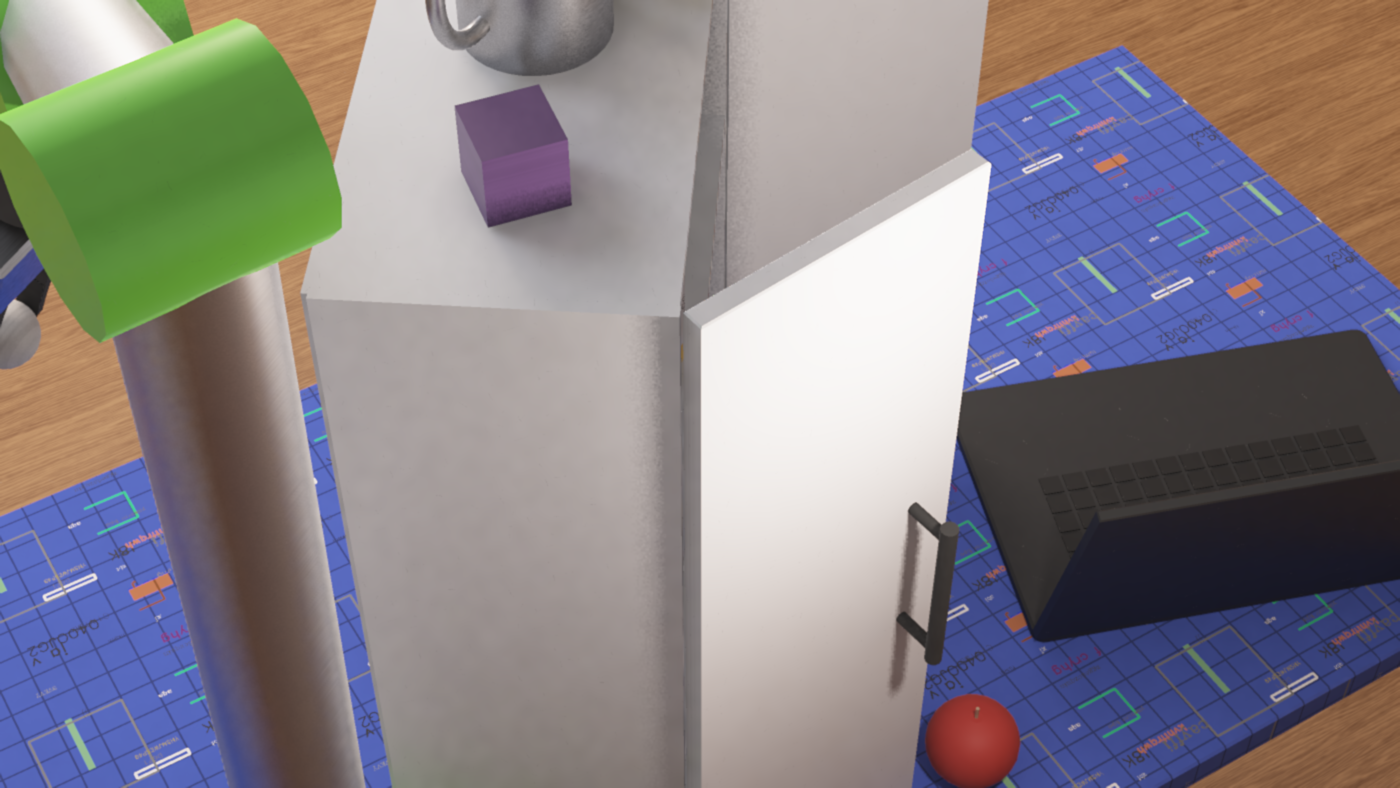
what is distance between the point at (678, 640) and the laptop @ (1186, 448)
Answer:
0.7 m
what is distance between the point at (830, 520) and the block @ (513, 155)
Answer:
0.3 m
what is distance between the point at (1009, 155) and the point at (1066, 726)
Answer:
0.6 m
